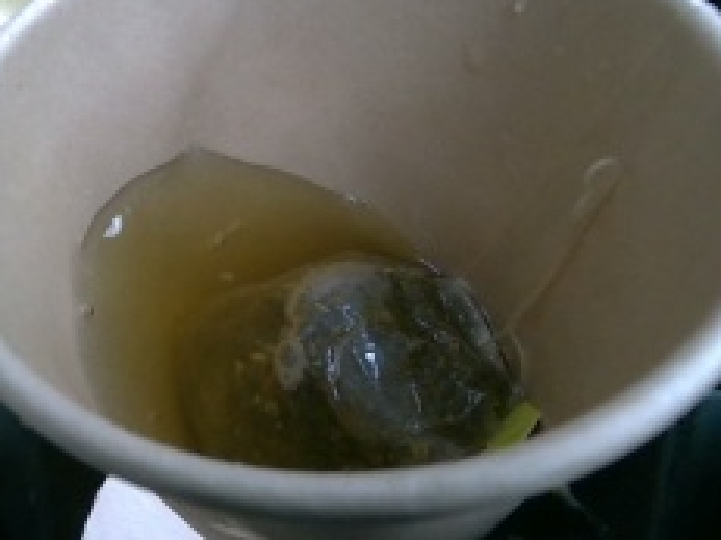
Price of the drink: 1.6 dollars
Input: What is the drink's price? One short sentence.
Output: The drink costs 1.6 dollars.
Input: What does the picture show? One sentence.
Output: A pale cup, seen from above, holds a little yellowish-brown liquid and a wet teabag.
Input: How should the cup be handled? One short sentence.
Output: Grip it gently and keep it upright so the liquid doesn't spill.
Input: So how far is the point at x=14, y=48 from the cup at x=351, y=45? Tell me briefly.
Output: About 3.6 cm.
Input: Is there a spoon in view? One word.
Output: No
